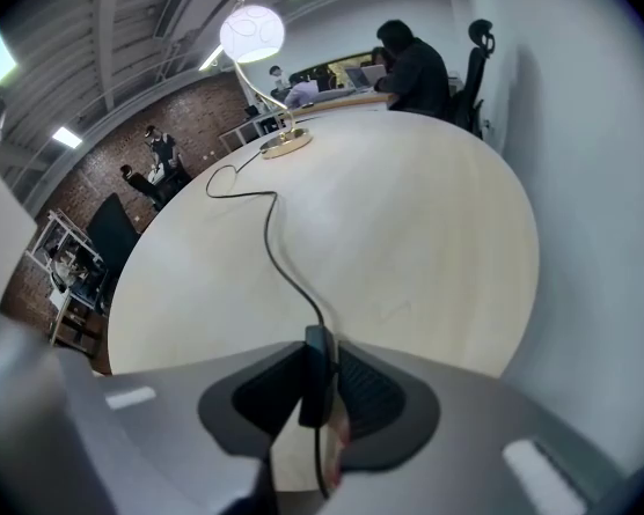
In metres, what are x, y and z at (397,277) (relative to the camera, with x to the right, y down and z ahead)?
(0.059, 0.015, 0.129)

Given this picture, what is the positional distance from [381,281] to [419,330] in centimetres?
4.5

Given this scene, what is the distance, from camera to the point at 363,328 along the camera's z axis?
0.373 ft

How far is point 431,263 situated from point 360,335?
8.0 cm

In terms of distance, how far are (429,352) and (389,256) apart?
0.261 feet

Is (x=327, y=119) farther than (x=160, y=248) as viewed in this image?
Yes

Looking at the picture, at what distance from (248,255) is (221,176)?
42.5 centimetres

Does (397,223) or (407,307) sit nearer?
(407,307)

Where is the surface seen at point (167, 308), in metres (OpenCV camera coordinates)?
(-0.207, 0.068, 0.184)

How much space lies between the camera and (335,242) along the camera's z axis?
0.17 m

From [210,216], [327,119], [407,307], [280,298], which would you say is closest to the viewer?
[407,307]

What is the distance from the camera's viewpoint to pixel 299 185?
0.869 ft

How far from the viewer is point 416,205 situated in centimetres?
17.1

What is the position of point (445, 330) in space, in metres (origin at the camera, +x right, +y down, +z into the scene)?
(0.081, 0.047, 0.096)

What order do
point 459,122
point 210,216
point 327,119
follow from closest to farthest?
point 210,216, point 327,119, point 459,122

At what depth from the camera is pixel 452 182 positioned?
0.18m

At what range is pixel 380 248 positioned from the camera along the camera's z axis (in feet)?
0.49

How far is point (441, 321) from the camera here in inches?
3.94

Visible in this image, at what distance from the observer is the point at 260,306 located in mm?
149

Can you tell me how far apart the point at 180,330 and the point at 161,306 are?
0.08 meters

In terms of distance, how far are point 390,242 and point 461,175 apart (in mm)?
157

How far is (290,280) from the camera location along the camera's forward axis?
0.16 m

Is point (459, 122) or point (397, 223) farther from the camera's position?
point (459, 122)
